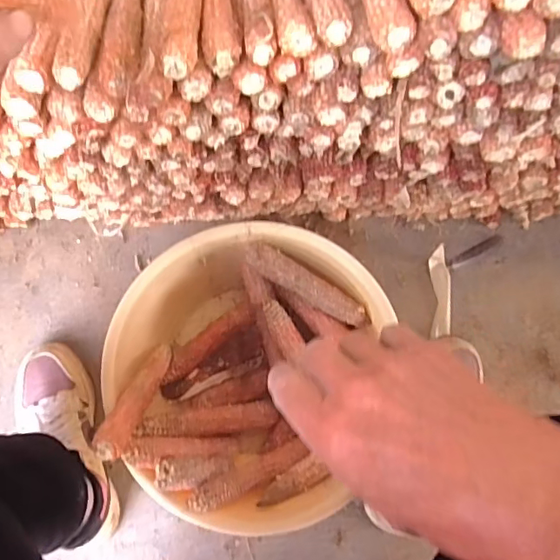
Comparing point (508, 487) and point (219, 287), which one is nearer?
point (508, 487)

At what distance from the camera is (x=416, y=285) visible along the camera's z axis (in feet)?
2.360

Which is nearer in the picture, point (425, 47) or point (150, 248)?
point (425, 47)

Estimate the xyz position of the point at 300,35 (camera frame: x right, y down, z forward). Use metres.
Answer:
(0.016, -0.201, 0.415)

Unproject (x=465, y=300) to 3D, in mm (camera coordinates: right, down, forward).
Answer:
(251, 27, 719)

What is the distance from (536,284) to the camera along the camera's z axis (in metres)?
0.734

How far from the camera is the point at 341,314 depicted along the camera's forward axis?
610mm

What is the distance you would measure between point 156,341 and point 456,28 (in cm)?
46.2

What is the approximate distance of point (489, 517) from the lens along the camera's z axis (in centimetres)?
19.2

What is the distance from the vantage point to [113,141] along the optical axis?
477 mm

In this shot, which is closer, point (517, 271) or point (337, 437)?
point (337, 437)

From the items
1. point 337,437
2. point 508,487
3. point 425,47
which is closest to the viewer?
point 508,487

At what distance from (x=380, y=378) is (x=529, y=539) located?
3.03 inches

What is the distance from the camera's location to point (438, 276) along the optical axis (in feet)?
2.354

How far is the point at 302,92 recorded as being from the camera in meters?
0.475

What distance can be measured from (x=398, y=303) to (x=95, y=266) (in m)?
0.424

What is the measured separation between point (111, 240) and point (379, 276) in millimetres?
378

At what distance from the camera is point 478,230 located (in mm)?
738

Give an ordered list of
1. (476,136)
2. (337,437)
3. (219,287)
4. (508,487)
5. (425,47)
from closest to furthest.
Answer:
(508,487), (337,437), (425,47), (476,136), (219,287)

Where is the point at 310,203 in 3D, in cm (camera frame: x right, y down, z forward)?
(3.7, -9.8, 65.7)

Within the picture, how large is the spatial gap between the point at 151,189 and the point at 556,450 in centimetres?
48.3

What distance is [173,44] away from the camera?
0.393 m

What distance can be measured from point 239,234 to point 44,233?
30.2cm
